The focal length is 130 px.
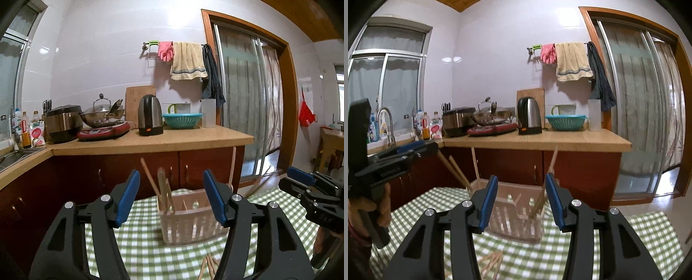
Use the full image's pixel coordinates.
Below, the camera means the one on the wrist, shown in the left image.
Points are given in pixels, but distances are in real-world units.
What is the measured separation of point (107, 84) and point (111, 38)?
1.666 ft

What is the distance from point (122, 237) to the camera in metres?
0.28

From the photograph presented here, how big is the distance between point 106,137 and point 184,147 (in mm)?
432

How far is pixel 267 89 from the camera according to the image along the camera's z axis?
1.26 meters

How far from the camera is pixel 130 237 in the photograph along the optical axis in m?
0.29

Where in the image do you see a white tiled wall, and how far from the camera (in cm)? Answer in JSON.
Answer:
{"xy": [103, 54], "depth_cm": 94.4}

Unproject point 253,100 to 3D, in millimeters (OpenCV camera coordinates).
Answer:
(1076, -506, 1447)

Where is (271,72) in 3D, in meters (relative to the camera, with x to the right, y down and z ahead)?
(1.530, -1.017, 1.391)

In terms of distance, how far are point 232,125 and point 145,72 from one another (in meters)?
1.15

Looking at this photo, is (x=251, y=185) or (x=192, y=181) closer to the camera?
(x=192, y=181)

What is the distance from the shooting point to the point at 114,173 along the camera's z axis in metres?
0.60

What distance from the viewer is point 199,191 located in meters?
0.29

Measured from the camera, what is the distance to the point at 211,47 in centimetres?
100.7

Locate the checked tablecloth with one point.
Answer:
(146, 254)

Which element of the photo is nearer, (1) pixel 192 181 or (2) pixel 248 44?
(1) pixel 192 181

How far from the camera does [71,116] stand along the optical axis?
686 mm

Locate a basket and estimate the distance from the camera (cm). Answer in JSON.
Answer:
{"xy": [189, 223], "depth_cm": 24.0}

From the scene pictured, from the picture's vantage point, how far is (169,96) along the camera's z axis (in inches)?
43.38

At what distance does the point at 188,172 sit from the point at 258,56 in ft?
5.66

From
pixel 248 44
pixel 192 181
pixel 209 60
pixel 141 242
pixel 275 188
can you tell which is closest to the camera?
pixel 141 242
